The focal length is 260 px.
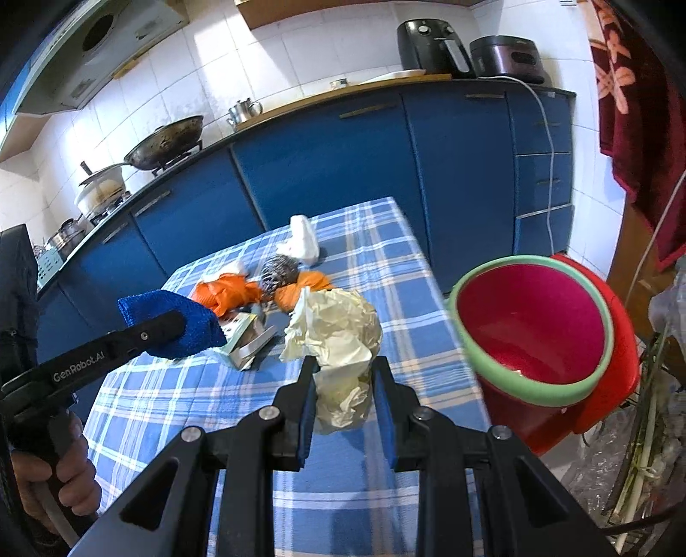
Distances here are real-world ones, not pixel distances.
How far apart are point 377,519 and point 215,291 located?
0.265 metres

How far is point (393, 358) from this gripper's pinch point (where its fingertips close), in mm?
95

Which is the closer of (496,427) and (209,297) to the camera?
(496,427)

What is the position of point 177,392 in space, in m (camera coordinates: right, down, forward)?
(-0.194, 0.111, 0.248)

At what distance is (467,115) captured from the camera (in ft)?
1.860

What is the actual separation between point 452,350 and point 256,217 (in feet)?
2.096

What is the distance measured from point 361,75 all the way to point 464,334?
114.8cm

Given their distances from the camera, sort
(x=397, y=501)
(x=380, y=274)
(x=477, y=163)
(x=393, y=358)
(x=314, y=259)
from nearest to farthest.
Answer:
(x=397, y=501) → (x=393, y=358) → (x=380, y=274) → (x=314, y=259) → (x=477, y=163)

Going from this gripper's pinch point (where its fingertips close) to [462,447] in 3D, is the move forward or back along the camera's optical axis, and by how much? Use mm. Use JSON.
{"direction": "back", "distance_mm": 63}

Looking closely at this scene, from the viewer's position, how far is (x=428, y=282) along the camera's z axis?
0.272 m

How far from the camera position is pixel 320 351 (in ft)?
0.373

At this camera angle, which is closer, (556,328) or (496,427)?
(496,427)

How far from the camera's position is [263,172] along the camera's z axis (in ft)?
1.985

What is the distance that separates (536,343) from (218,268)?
62.1 cm

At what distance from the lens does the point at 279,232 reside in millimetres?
507

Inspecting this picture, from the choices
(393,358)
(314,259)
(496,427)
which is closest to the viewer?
(496,427)

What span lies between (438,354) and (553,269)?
28.0cm

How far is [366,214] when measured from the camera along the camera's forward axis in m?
0.447

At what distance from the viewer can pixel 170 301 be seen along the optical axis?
16.7 cm

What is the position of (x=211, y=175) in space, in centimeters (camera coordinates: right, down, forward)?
(-35.3, -32.5, 58.2)

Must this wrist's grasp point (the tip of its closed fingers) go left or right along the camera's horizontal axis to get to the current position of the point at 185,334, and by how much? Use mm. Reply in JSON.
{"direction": "left", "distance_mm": 112}

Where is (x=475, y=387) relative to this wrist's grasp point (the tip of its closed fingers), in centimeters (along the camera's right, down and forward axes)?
(9.7, 3.1, 4.1)

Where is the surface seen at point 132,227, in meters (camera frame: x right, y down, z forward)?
(-0.656, -0.216, 0.598)

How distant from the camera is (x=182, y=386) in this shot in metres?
0.253

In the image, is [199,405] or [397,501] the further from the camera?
[199,405]

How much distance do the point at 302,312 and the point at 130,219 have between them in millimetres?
823

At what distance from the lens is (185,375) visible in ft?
0.876
